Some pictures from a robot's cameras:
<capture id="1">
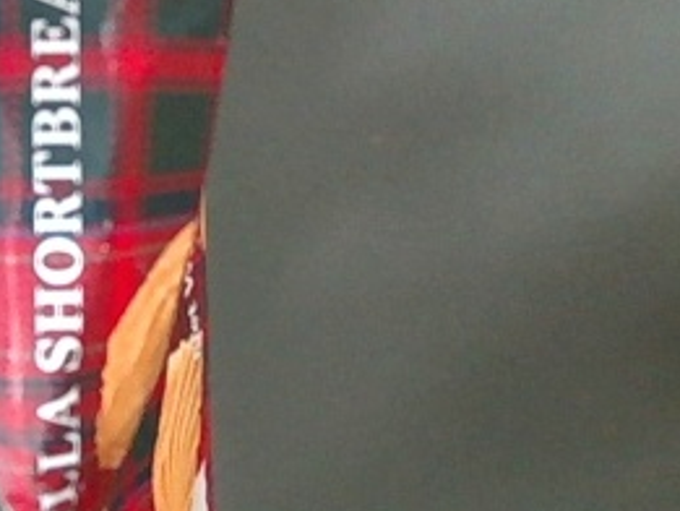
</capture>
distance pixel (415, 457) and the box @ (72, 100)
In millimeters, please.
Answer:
Roughly 222 millimetres
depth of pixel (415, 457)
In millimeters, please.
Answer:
Roughly 292 millimetres
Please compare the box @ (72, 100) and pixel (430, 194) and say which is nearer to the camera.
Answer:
The box @ (72, 100)
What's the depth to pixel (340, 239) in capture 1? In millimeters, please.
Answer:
Roughly 269 millimetres
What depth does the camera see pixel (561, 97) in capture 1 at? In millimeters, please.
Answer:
Roughly 269 millimetres
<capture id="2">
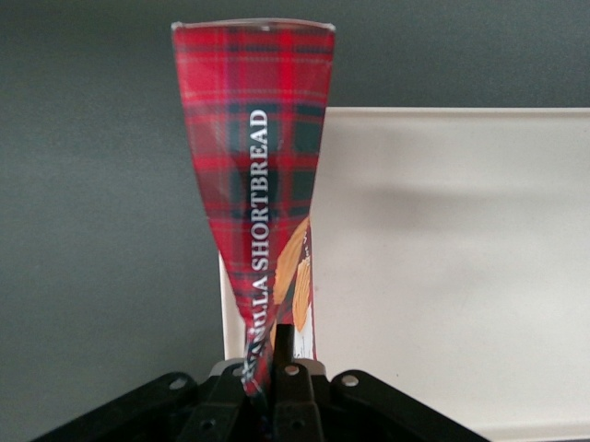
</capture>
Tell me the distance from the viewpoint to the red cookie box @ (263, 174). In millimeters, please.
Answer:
Roughly 86 millimetres
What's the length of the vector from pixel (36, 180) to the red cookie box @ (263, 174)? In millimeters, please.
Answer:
Roughly 232 millimetres
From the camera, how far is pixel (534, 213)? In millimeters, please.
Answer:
Roughly 274 millimetres
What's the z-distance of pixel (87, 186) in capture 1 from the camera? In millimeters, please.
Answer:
Roughly 88 millimetres
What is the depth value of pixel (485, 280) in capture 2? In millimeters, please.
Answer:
Roughly 280 millimetres
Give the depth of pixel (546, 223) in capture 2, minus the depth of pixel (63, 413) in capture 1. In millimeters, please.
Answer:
185 millimetres
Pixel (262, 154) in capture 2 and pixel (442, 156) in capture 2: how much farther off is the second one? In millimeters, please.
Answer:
Roughly 175 millimetres
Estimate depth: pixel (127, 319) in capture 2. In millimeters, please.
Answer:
Roughly 266 millimetres
